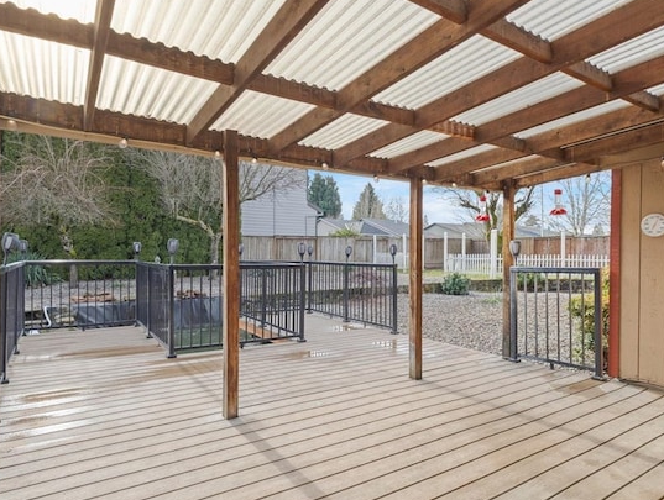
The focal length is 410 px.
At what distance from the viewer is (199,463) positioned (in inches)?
93.2

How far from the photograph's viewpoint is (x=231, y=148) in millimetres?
3209

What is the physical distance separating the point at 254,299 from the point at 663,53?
5466mm

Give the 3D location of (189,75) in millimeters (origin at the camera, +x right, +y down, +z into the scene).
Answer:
(-745, -909, 2174)

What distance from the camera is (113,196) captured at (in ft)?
40.2

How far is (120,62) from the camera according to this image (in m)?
2.15

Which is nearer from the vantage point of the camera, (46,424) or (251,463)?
(251,463)

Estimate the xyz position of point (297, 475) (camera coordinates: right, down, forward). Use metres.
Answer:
(-0.19, 1.25, 2.25)

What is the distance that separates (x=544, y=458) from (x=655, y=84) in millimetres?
2196

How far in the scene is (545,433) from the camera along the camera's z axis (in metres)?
2.83

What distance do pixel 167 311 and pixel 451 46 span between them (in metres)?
4.37

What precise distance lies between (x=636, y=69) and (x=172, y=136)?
2.98m

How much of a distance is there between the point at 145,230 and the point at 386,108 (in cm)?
1158

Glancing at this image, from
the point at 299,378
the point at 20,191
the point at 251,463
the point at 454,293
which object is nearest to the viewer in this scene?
the point at 251,463

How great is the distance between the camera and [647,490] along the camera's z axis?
7.06 feet

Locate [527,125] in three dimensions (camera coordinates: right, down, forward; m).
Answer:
(1.34, -0.86, 2.91)

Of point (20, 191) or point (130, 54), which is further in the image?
point (20, 191)

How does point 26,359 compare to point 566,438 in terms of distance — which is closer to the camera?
point 566,438

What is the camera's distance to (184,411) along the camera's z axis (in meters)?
3.14

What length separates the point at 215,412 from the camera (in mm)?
3132

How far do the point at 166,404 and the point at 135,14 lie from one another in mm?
2753

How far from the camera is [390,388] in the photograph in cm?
375

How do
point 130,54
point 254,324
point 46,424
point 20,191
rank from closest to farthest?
point 130,54
point 46,424
point 254,324
point 20,191
